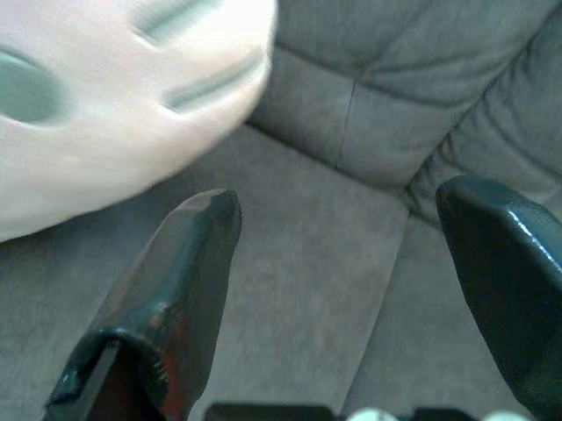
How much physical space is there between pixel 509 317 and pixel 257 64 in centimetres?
21.6

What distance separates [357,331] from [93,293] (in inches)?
11.18

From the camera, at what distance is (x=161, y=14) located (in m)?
0.177

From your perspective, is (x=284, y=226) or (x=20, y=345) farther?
(x=284, y=226)

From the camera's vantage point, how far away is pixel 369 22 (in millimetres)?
411

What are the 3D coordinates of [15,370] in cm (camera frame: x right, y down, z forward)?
(-23.9, 14.8, 31.6)

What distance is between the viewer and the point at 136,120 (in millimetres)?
210

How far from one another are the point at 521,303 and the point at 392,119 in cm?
43.5

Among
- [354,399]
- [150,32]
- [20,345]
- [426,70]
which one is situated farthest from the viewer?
[426,70]

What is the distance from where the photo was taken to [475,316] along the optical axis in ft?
0.267

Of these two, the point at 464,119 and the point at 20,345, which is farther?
the point at 464,119

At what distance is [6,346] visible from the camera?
32.2cm

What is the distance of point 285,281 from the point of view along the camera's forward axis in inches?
15.81

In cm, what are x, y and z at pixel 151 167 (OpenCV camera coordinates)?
(-9.4, -2.6, 25.3)

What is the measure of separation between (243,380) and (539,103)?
0.442 m

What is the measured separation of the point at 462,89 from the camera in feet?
1.411

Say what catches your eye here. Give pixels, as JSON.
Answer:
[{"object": "pillow", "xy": [113, 89]}]

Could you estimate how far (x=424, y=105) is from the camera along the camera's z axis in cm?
45.0
